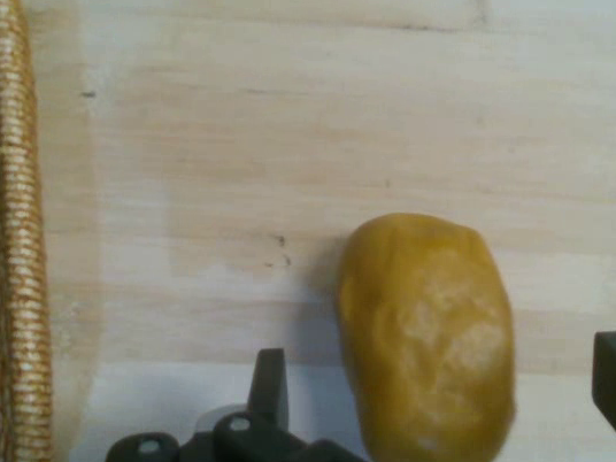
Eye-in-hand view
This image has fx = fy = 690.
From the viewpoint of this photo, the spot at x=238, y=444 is 12.1 centimeters away.
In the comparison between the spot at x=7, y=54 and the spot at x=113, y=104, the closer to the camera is the spot at x=7, y=54.
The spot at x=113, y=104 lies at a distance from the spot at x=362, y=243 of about 11.8 centimeters.
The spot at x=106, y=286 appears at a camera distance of 25.8 centimeters.
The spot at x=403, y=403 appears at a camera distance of 20.0 centimeters.
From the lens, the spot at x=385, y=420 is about 20.2 centimeters away.
